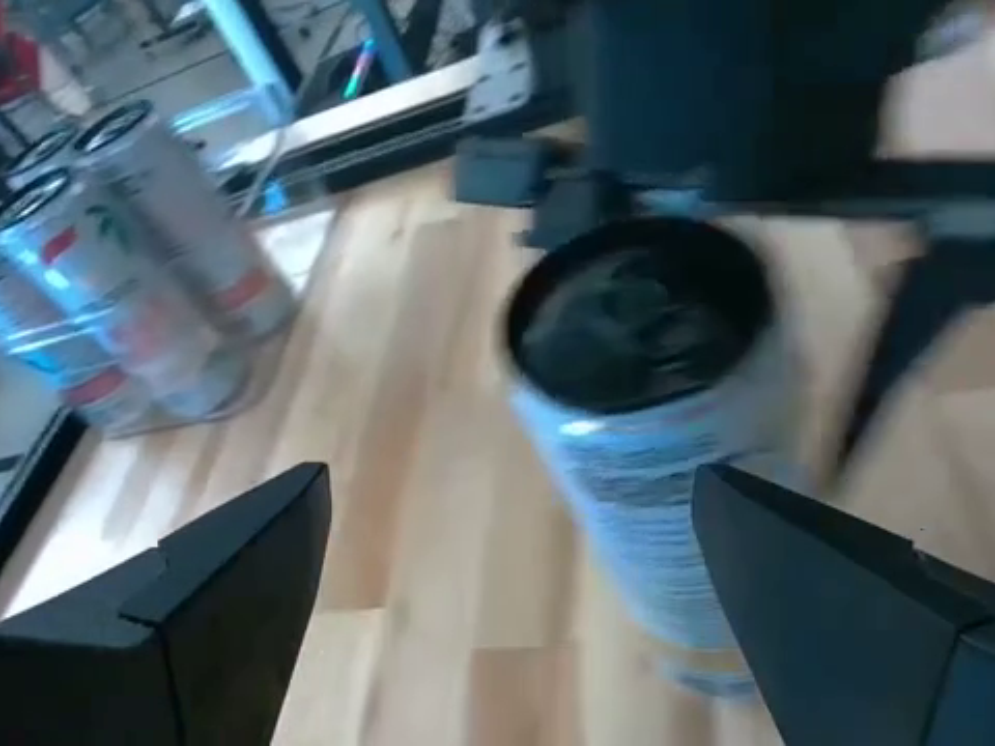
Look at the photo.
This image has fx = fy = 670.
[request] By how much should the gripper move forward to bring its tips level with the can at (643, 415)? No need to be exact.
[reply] 2 cm along the approach axis.
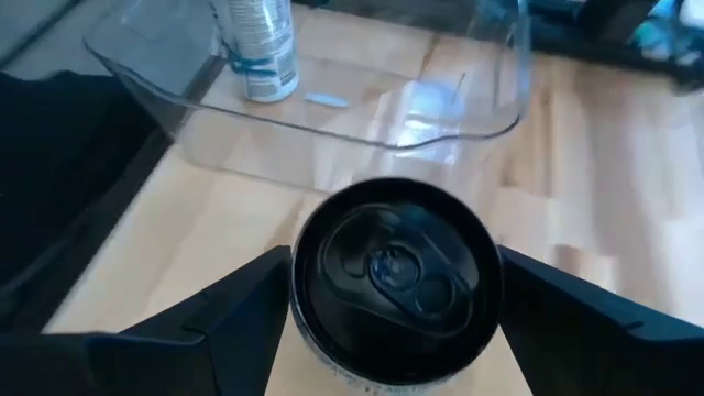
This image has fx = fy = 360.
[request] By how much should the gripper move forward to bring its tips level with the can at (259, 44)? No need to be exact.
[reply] 19 cm along the approach axis.
